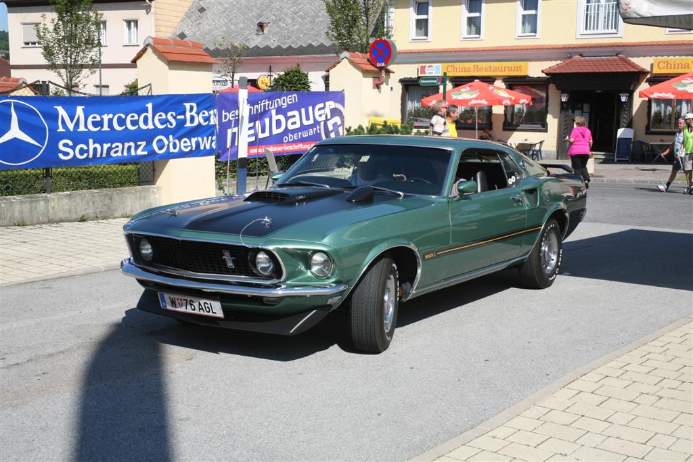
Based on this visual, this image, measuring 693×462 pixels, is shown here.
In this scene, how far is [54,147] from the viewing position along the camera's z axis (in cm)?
1258

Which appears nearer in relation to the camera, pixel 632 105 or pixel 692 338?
pixel 692 338

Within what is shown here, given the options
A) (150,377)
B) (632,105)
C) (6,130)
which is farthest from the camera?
(632,105)

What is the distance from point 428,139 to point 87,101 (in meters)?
7.26

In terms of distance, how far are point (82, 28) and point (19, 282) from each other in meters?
36.7

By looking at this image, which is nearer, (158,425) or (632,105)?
(158,425)

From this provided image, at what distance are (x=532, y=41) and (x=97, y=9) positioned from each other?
27830mm

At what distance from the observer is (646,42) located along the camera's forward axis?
104ft

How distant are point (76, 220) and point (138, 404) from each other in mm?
8612

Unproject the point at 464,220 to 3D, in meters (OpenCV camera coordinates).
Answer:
(1.01, -0.09, 7.08)

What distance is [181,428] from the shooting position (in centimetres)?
476

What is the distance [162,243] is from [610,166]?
25.7 meters

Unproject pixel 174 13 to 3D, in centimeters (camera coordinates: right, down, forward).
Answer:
(-1021, -1297, 4909)

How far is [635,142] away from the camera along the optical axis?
31.4 meters

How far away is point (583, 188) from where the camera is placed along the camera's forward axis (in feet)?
31.8

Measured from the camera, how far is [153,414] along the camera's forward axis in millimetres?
4984

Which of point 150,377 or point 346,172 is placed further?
point 346,172

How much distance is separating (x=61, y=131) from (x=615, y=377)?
9.68m

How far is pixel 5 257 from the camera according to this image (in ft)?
33.5

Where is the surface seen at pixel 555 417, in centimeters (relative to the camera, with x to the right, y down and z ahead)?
(125, 111, 491)

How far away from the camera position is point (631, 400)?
5.23 metres

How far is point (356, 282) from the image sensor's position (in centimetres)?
588

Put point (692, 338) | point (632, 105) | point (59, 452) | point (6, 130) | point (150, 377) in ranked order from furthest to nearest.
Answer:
1. point (632, 105)
2. point (6, 130)
3. point (692, 338)
4. point (150, 377)
5. point (59, 452)
